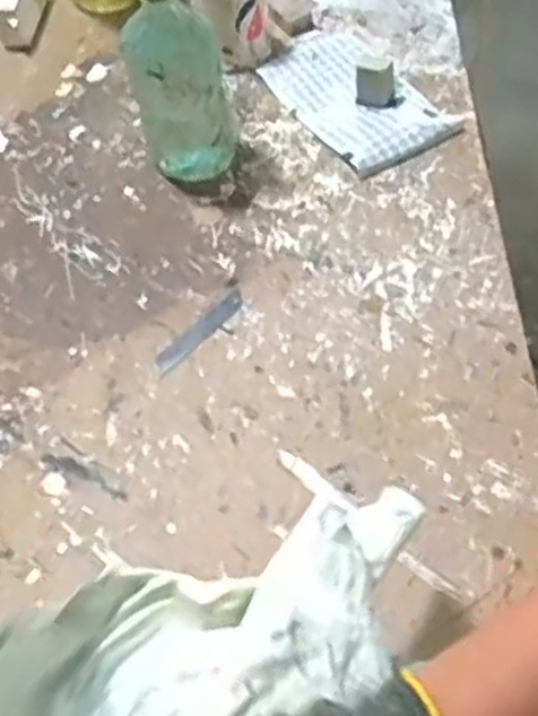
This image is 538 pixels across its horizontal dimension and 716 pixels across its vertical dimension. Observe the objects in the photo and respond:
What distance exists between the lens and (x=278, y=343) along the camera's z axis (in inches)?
28.76

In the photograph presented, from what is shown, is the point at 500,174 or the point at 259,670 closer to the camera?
the point at 259,670

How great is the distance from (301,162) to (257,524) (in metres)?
0.385

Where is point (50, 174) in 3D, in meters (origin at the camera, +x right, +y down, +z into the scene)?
(-0.217, -0.185, 0.890)

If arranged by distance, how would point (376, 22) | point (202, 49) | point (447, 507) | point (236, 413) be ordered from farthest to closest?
point (376, 22), point (202, 49), point (236, 413), point (447, 507)

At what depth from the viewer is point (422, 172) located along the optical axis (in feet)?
2.744

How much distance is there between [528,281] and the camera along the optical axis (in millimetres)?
1929

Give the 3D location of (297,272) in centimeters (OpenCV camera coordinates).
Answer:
(2.6, -7.7, 77.6)

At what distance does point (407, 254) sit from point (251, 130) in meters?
0.242

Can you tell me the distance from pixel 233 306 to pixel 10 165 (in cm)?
30.6

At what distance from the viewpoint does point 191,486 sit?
669 millimetres

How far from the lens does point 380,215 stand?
80.9 cm

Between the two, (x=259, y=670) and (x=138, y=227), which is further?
(x=138, y=227)

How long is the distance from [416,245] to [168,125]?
25.6 centimetres

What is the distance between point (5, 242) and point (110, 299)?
13.2 centimetres

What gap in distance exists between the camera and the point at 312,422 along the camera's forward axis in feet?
2.248

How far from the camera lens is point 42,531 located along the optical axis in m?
0.661

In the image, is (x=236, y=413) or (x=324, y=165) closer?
(x=236, y=413)

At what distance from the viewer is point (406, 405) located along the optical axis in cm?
68.6

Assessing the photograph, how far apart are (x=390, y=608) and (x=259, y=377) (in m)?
0.211

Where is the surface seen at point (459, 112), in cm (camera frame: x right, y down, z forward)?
(19.8, -25.7, 87.5)

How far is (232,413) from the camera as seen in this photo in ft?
2.288

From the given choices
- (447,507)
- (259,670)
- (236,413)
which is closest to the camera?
(259,670)
